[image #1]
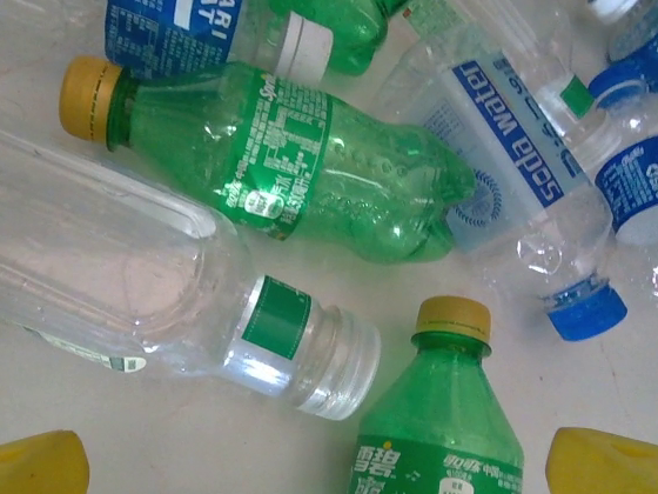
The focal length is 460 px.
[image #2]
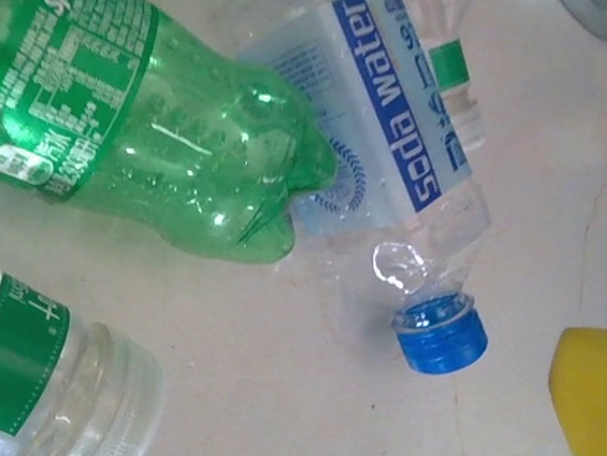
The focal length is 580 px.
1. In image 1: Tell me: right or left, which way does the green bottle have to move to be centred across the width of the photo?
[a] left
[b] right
[a] left
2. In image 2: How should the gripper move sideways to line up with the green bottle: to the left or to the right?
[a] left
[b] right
[a] left
